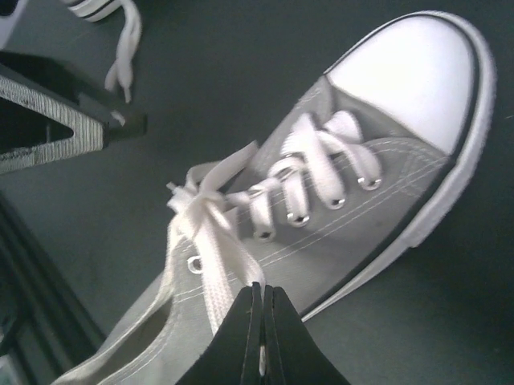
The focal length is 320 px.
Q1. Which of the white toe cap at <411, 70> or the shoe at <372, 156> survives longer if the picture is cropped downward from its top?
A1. the shoe

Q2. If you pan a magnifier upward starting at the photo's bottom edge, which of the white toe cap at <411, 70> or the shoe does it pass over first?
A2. the shoe

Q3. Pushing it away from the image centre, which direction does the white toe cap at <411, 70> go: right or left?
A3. right

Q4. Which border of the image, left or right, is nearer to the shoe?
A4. right

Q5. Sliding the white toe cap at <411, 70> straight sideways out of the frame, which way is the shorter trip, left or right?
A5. right

